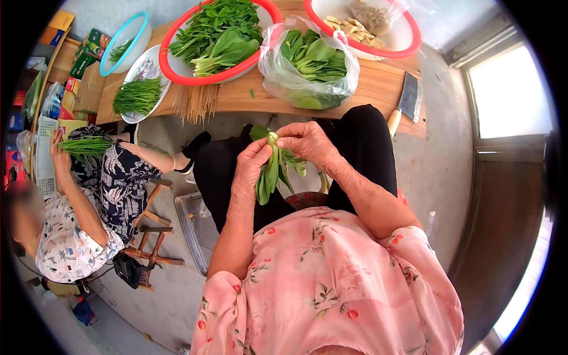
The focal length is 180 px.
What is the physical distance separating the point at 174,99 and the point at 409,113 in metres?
0.77

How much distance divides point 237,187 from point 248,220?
0.07 meters

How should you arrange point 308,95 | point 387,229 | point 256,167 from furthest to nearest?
point 308,95 > point 256,167 > point 387,229

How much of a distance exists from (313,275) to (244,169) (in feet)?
0.71

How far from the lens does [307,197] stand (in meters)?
0.50

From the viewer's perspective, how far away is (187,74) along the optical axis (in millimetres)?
429

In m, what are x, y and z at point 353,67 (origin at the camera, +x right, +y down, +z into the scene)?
(0.146, -0.217, 0.293)

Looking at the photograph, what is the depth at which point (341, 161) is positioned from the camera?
0.29 metres

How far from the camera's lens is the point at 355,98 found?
45.1 cm

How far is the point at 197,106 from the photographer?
487 mm

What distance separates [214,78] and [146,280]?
88.3cm

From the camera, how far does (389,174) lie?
0.31 m

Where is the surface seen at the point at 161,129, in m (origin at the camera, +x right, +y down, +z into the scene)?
(-0.663, -0.260, 0.833)

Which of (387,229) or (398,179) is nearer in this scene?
(387,229)

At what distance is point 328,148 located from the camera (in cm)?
29.0

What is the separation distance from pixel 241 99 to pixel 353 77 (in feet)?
1.05

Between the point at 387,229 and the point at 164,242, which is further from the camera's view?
the point at 164,242

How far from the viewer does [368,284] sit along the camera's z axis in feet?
0.54

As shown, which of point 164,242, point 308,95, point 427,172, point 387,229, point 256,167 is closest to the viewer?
point 387,229

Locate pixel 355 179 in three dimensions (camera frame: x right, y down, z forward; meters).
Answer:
(0.127, 0.005, 0.287)

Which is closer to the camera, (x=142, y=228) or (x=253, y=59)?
(x=253, y=59)

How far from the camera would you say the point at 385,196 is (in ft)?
0.90

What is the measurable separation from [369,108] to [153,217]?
1.08 metres
